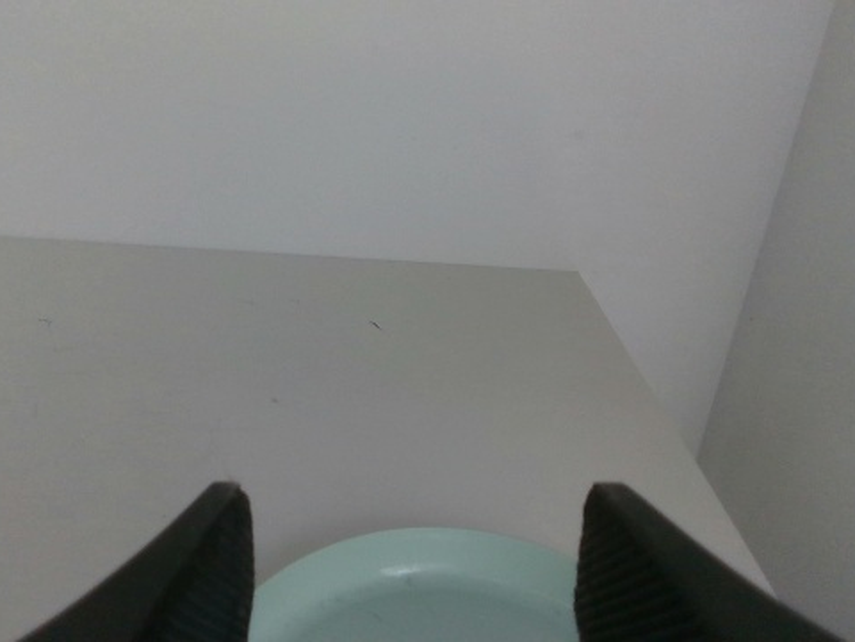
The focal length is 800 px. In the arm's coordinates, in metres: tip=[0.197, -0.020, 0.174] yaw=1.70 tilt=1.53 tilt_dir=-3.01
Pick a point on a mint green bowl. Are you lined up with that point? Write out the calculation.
Mint green bowl: at (412, 585)
Where the gripper would land if lowered vertically: below the picture
Gap right in the picture ≈ 0.013 m
Gap up in the picture ≈ 0.167 m
Picture right, in the arm's axes = (cos(yaw), sin(yaw)) = (cos(1.70), sin(1.70)) = (-0.129, 0.992)
Picture up, in the arm's axes = (-sin(yaw), cos(yaw)) = (-0.992, -0.129)
Move = gap right * picture right + gap up * picture up = 0.013 * (-0.129, 0.992) + 0.167 * (-0.992, -0.129) = (-0.167, -0.009) m
New position = tip + move = (0.197, -0.020) + (-0.167, -0.009) = (0.030, -0.029) m
Length of the move = sqrt((-0.167)^2 + (-0.009)^2) = 0.167 m
Lined up (within 0.02 m)? 0.167 >= 0.02, so no
